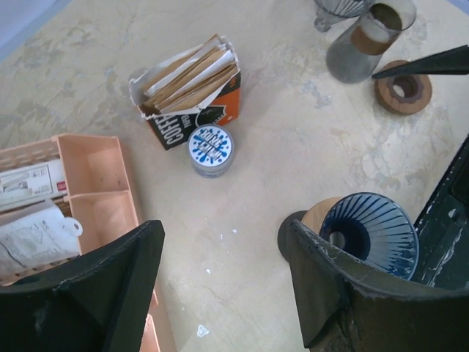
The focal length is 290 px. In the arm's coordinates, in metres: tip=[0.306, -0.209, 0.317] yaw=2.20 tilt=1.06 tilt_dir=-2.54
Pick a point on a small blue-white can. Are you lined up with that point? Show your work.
Small blue-white can: at (210, 144)
Where the gripper would land, going straight down: (218, 239)
Gap right in the picture ~ -0.014 m
Gap up in the picture ~ 0.127 m
Picture right, in the arm's axes = (cos(yaw), sin(yaw)) = (cos(2.20), sin(2.20)) = (-0.589, 0.808)
Picture up, in the arm's axes = (-sin(yaw), cos(yaw)) = (-0.808, -0.589)
Move = gap right * picture right + gap up * picture up = -0.014 * (-0.589, 0.808) + 0.127 * (-0.808, -0.589) = (-0.094, -0.086) m
Goal = tip + move = (0.306, -0.209) + (-0.094, -0.086) = (0.212, -0.295) m
Distance to move = sqrt((-0.094)**2 + (-0.086)**2) = 0.127 m
Lined up (within 0.02 m)? 0.127 >= 0.02, so no
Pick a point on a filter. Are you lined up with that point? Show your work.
Filter: at (368, 225)
Where the gripper would land, going straight down: (218, 239)
Gap right in the picture ~ 0.161 m
Gap up in the picture ~ 0.012 m
Picture right, in the arm's axes = (cos(yaw), sin(yaw)) = (cos(2.20), sin(2.20)) = (-0.589, 0.808)
Picture up, in the arm's axes = (-sin(yaw), cos(yaw)) = (-0.808, -0.589)
Move = gap right * picture right + gap up * picture up = 0.161 * (-0.589, 0.808) + 0.012 * (-0.808, -0.589) = (-0.105, 0.123) m
Goal = tip + move = (0.306, -0.209) + (-0.105, 0.123) = (0.201, -0.086) m
Distance to move = sqrt((-0.105)**2 + 0.123**2) = 0.162 m
Lined up (within 0.02 m)? 0.162 >= 0.02, so no
